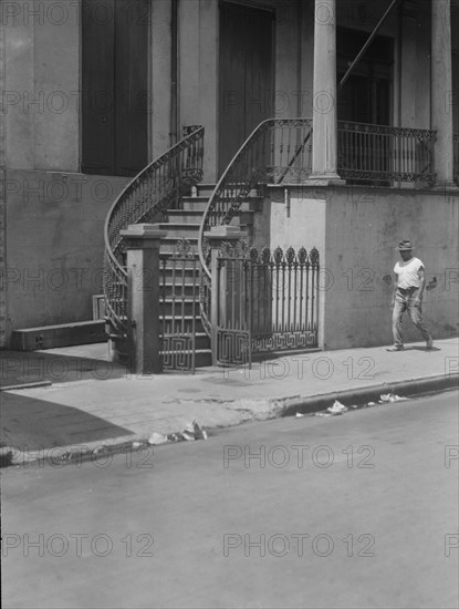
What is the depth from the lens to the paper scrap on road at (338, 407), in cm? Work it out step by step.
Edge pixels: (330, 415), (342, 403)
Actual span across the line of sight ~ 19.1 cm
Span in the image = sqrt((342 - 330)**2 + (415 - 403)**2) = 17 px
Focal length ~ 990 px
Depth = focal length * actual span / span in the image = 990 * 19.1 / 17 = 1112.3 cm
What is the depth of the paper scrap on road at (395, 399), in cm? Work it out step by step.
Edge pixels: (379, 400), (407, 398)
Actual span across the line of sight ~ 35.4 cm
Span in the image = sqrt((407 - 379)**2 + (400 - 398)**2) = 28 px
Depth = focal length * actual span / span in the image = 990 * 35.4 / 28 = 1251.6 cm
